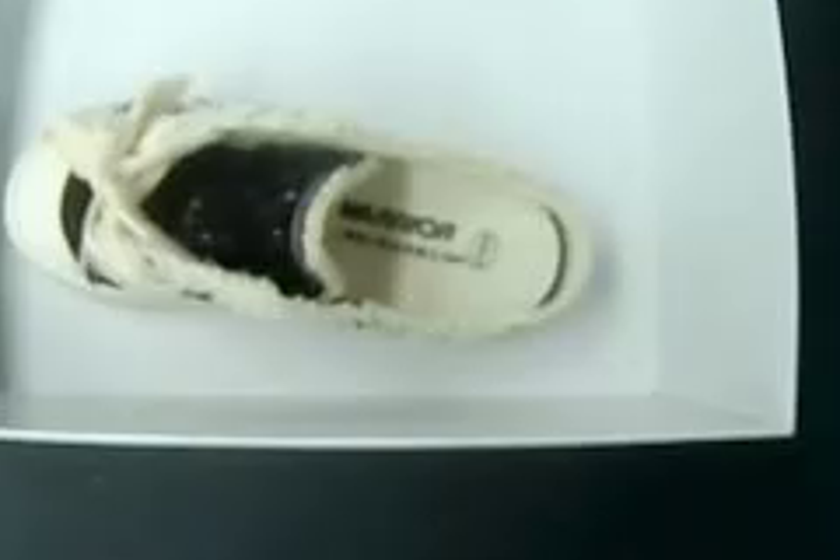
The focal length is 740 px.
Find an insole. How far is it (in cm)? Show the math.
Location: (449, 246)
Opposite edges: (428, 315), (463, 176)
Size in the image = sqrt((463 - 428)**2 + (315 - 176)**2) = 143 px
Actual size ~ 6.2 cm
Distance = focal length * actual size / size in the image = 740 * 6.2 / 143 = 32.1 cm
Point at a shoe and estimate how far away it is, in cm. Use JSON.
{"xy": [152, 197], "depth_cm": 27.7}
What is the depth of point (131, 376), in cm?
33.8
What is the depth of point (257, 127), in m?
0.276
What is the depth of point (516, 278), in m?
0.308
